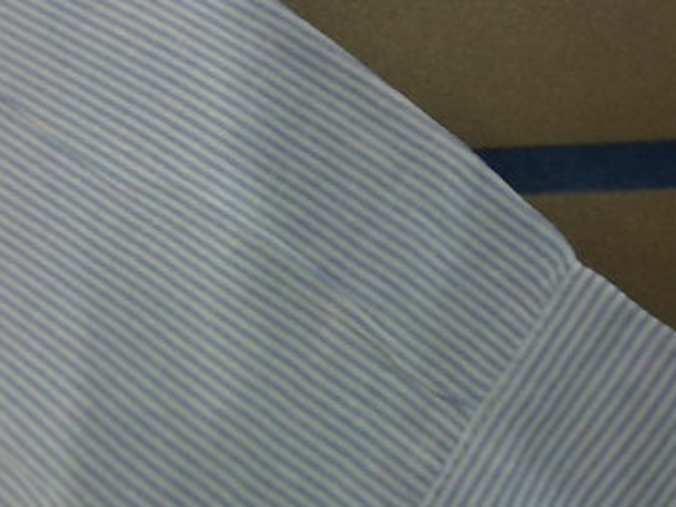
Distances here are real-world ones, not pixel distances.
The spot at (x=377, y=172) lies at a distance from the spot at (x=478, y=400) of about 51 mm.
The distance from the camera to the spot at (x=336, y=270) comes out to 170 mm.
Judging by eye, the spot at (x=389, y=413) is 163 mm from the camera.
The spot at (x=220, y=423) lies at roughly 168 mm from the camera.
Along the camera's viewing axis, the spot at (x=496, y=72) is 171 mm out.
